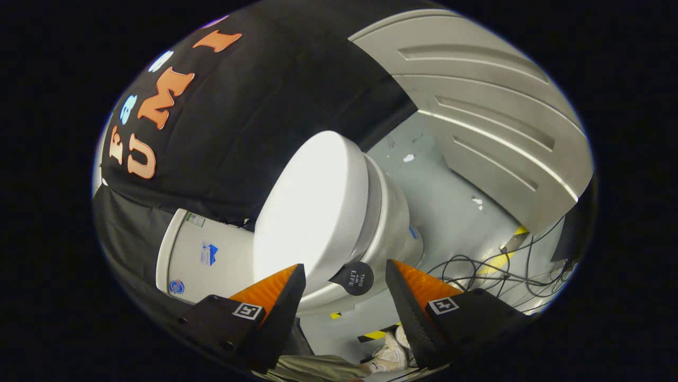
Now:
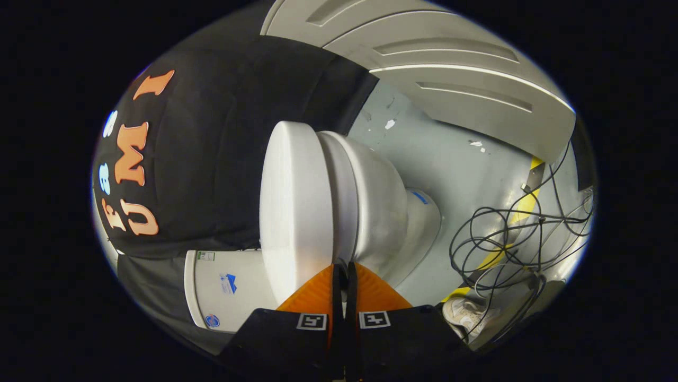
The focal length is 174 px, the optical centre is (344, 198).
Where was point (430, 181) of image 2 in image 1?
[424, 219]
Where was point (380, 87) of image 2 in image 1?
[412, 120]
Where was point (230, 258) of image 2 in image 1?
[219, 229]
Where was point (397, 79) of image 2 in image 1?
[436, 125]
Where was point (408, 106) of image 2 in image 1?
[431, 147]
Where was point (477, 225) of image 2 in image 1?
[450, 268]
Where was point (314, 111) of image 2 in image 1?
[344, 120]
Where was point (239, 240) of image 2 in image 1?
[224, 212]
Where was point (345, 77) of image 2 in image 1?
[387, 101]
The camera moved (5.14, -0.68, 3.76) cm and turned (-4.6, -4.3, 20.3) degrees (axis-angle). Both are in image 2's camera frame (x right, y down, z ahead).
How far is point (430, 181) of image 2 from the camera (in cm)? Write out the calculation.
In image 1: (424, 219)
Lens distortion: too large to triangulate
Depth ≈ 51.5 cm
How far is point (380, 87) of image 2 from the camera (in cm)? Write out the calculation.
In image 1: (412, 120)
Lens distortion: too large to triangulate
Depth ≈ 67.2 cm
